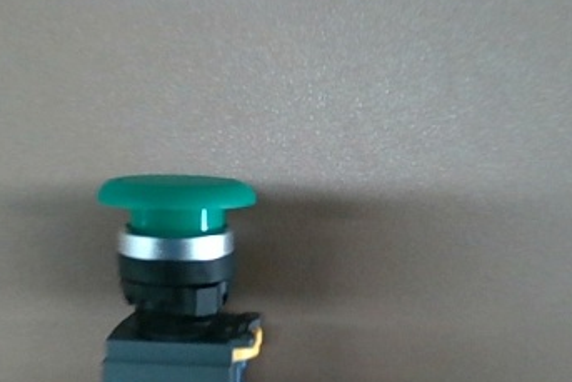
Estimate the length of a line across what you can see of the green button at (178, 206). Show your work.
Real size ≈ 3.5 cm
Opposite edges: (110, 206), (249, 206)
Size in the image = 249 - 110 = 139 px
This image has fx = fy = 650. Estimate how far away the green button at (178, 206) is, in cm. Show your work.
Depth = focal length * real size / size in the image = 650 * 3.5 / 139 = 16.4 cm
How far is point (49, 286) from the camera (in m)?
0.192
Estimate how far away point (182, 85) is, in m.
0.180
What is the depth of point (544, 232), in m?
0.177
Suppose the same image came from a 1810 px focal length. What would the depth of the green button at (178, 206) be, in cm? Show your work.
Depth = focal length * real size / size in the image = 1810 * 3.5 / 139 = 45.6 cm
